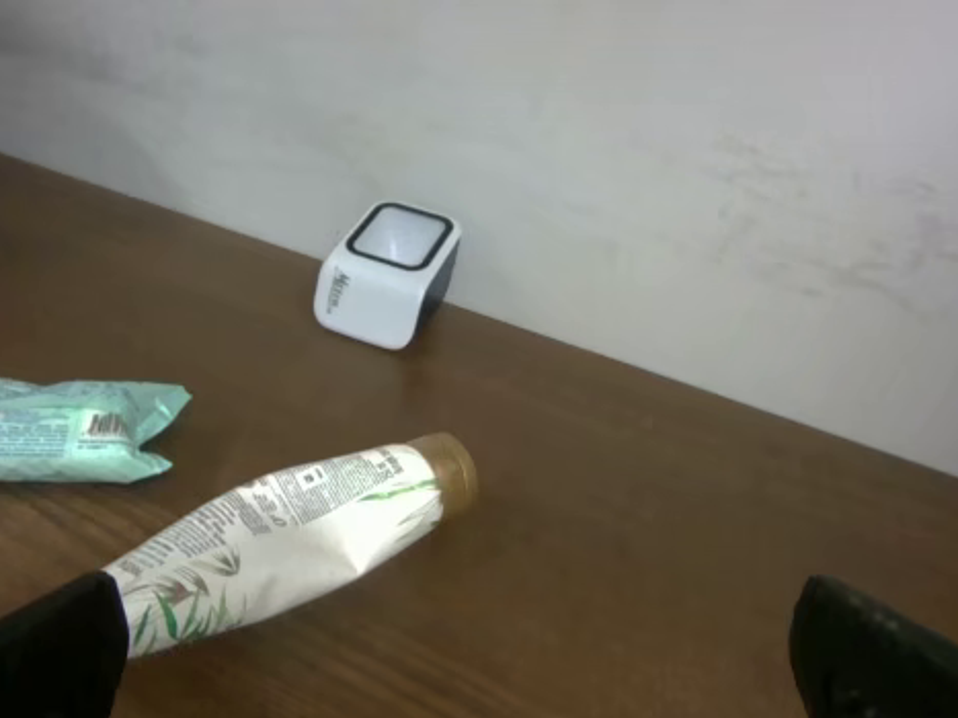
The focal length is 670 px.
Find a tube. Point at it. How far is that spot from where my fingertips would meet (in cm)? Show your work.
Where the fingertips would meet: pixel (448, 611), depth ≈ 9.5 cm
Tube: pixel (312, 524), depth ≈ 30.3 cm
Ahead = object depth - fingertip depth = 30.3 - 9.5 = 20.8 cm
Right of the fingertips ≈ -6.2 cm
Down from the fingertips ≈ 3.7 cm
Total distance = √(ahead² + right² + down²) = √(20.8² + (-6.2)² + 3.7²) = 22.0 cm
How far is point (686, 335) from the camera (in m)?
0.603
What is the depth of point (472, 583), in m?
0.342
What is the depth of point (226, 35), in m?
0.647
